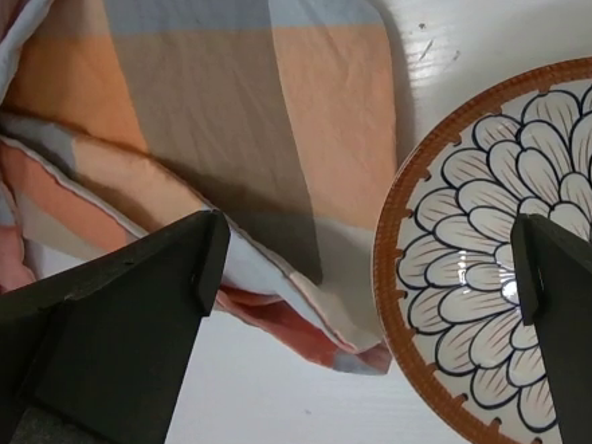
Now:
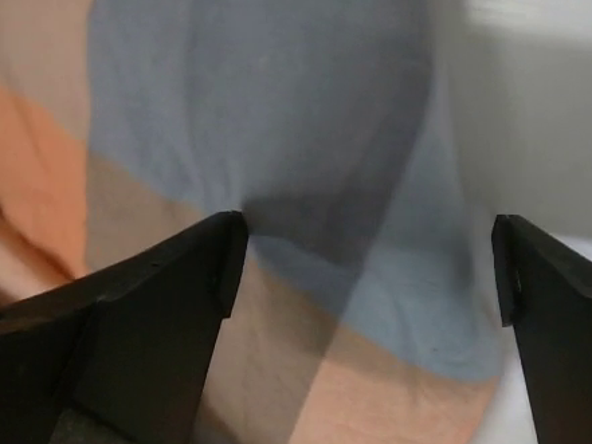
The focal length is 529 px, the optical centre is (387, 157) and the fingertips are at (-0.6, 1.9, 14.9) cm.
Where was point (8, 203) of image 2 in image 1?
[89, 122]
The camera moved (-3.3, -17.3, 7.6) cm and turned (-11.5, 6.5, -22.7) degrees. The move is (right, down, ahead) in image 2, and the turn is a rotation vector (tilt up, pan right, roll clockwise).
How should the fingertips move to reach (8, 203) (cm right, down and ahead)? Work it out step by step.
In image 1: (89, 122)
Lens distortion: small
Without the rotation = (89, 122) rotated by (11.5, -6.5, 22.7) degrees = (49, -135)
Disparity in y = -135 - 203 = -338 px
Pixels from centre = -135 - 157 = -292 px
Depth = (focal length · move down - pixels from centre · move ahead) / disparity = (529 · (-17.3) - (-292) · 7.6) / (-338) = (-9151.7 - (-2219.2)) / (-338) = -6932.5 / (-338) = 20.5 cm
Right of the camera ≈ -14.9 cm
Down from the camera ≈ 1.8 cm
Offset = (right, down, depth) - fingertips = (-14.9, 1.8, 20.5) - (-0.6, 1.9, 14.9) = (-14.3, -0.1, 5.6) cm
Would closing now pinch that exact spot? no
